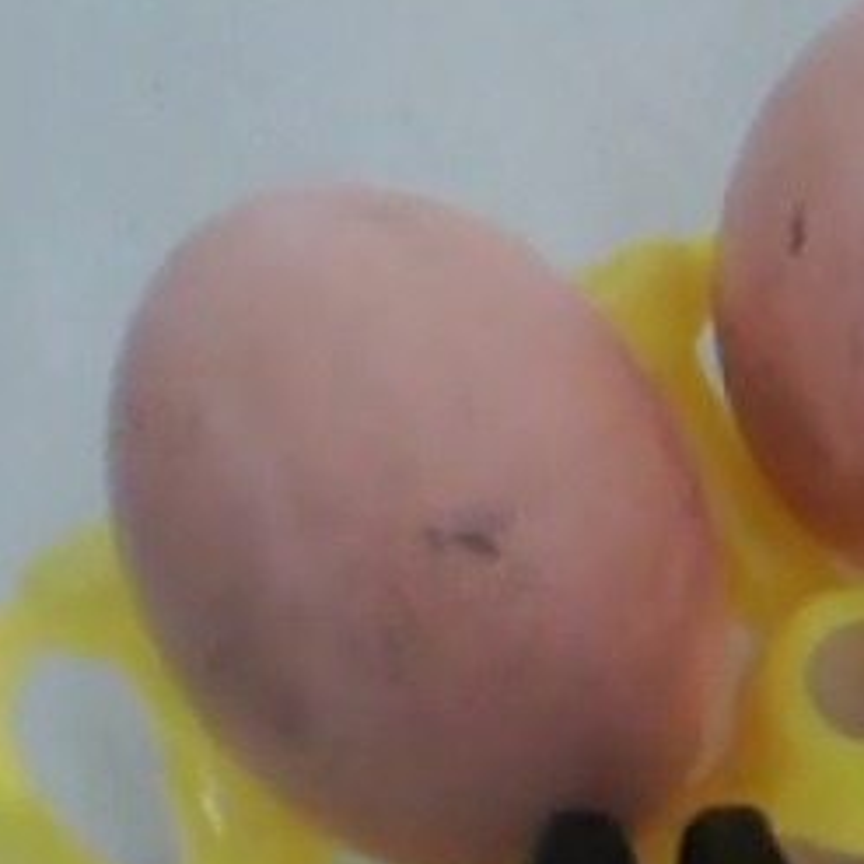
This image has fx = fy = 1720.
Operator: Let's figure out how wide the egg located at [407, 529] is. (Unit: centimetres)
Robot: 4 centimetres
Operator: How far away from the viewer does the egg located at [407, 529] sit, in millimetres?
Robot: 113 millimetres
